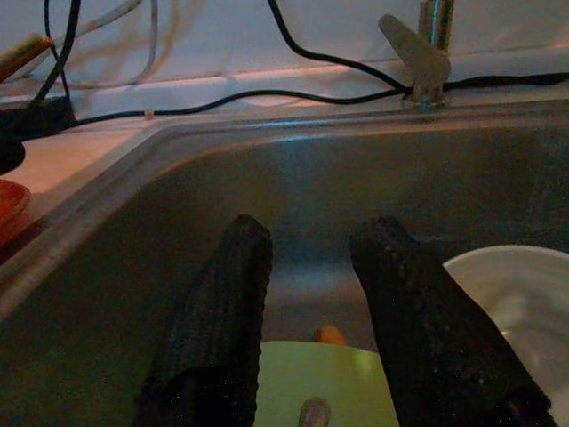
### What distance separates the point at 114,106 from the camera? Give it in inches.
approximately 16.0 inches

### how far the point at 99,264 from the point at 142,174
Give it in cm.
approximately 8.6 centimetres

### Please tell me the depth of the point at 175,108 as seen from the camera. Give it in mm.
approximately 402 millimetres

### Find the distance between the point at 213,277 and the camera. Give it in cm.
approximately 7.1 centimetres

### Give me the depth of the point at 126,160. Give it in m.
approximately 0.292 metres

